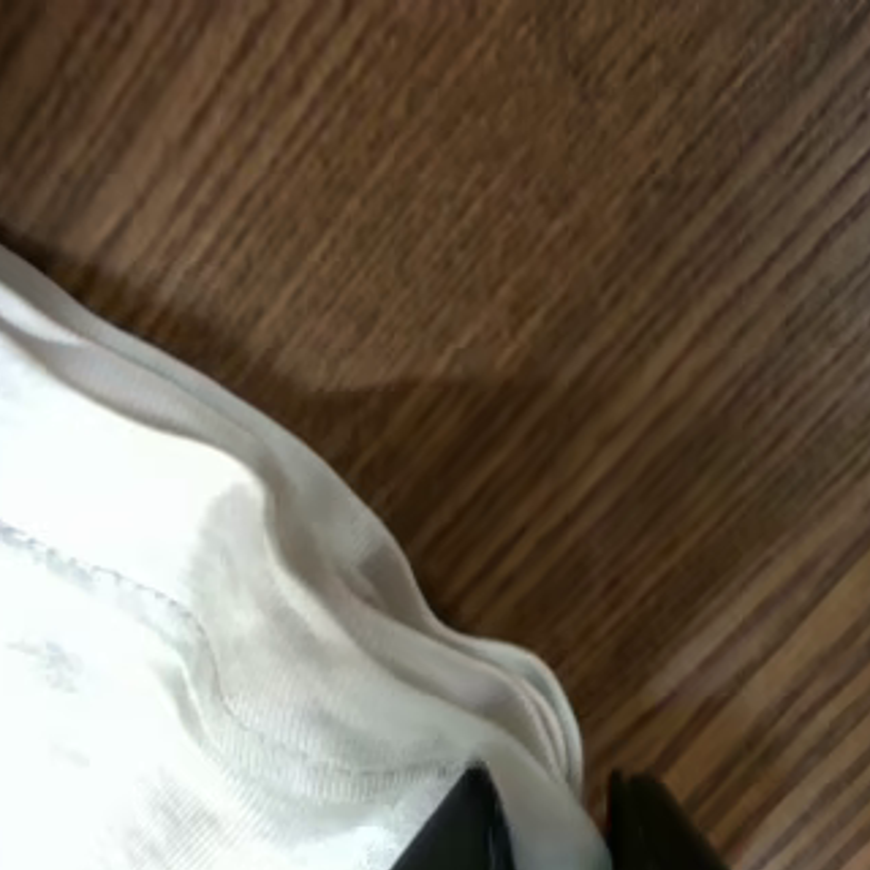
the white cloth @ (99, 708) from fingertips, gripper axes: Left 52 millimetres, up 7 millimetres, forward 7 millimetres.
